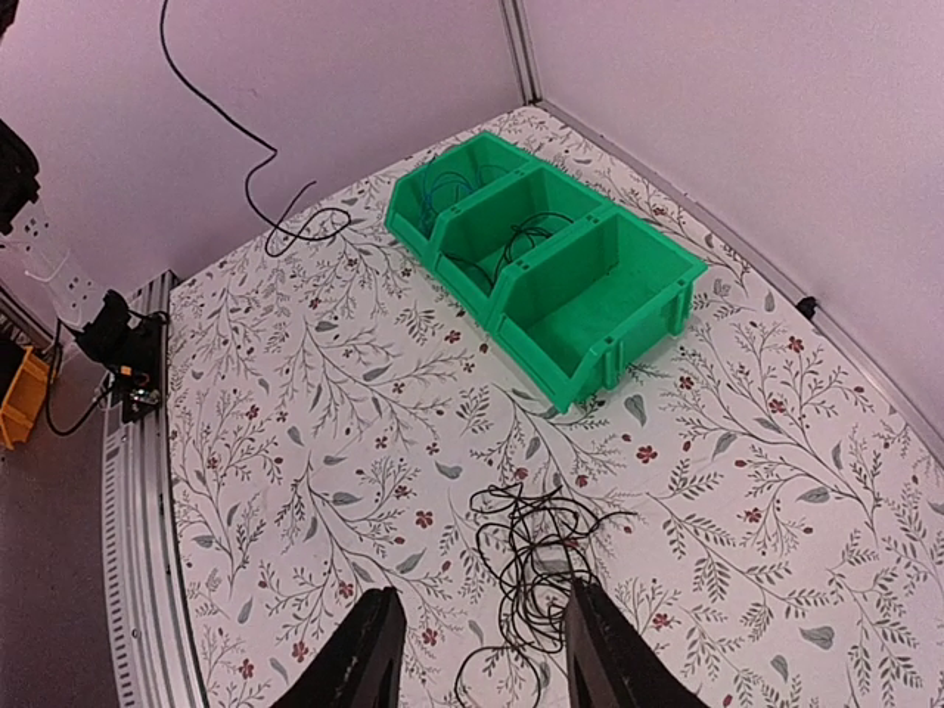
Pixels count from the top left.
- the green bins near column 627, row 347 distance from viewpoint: 42.8 cm
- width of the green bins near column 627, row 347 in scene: 18.3 cm
